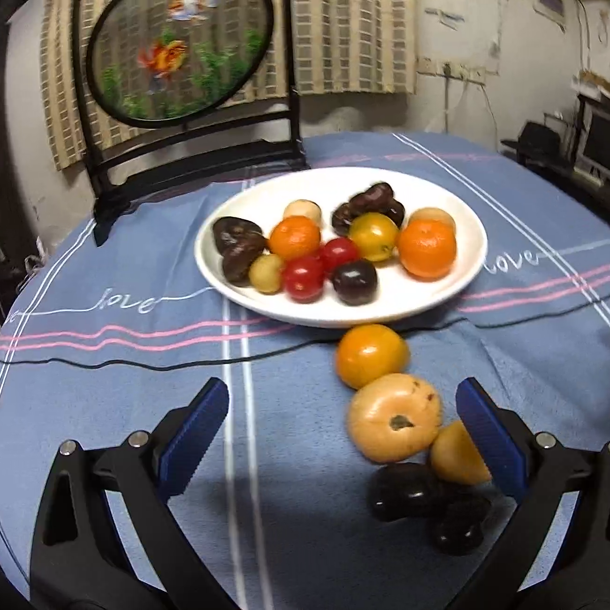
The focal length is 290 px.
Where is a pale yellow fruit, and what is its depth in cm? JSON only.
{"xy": [394, 416], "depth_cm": 12.1}
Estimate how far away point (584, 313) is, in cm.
18.6
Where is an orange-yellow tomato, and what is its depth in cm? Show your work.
Position in the image: (369, 356)
Endpoints: (335, 367), (403, 339)
Size in pixels = sqrt((403 - 335)^2 + (367 - 339)^2) = 74 px
Physical size: about 4.0 cm
Distance from the camera = focal length * physical size / size in pixels = 290 * 4.0 / 74 = 15.7 cm
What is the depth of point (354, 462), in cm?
13.0
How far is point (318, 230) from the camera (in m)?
0.222
